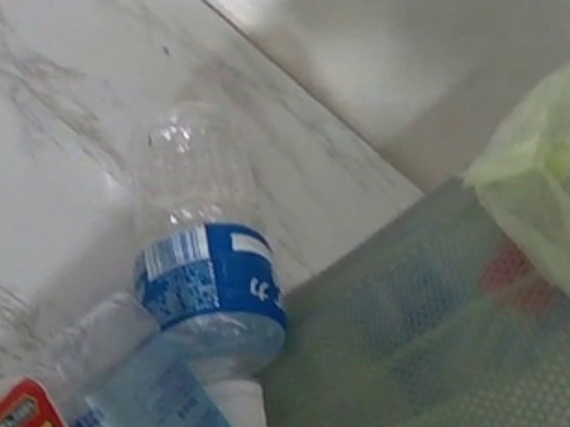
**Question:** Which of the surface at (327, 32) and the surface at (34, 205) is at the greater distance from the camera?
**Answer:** Probably the surface at (327, 32).

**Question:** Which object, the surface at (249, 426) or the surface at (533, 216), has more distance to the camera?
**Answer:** The farther one is the surface at (249, 426).

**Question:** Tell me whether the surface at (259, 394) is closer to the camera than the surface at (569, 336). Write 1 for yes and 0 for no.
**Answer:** 0

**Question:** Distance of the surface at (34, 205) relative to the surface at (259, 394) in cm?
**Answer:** Around 13.3cm, point to point.

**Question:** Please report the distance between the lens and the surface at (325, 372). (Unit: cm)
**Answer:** Around 31.4cm.

